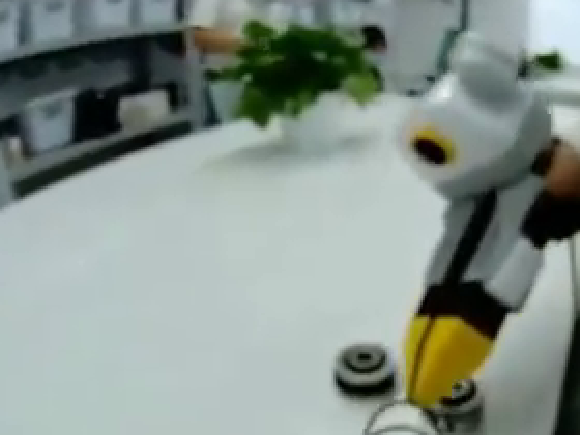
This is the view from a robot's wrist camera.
Prompt: How far away from the viewer does the surface at <510, 21> sit, in metres? Tell me briefly.
Response: Roughly 4.305m.

Prompt: Is the surface at <143, 259> more distant from the camera than 0.73m? (yes/no)
Response: no

Prompt: Need to know if the surface at <141, 282> is further from the camera than the surface at <284, 328>. (yes/no)
Response: yes

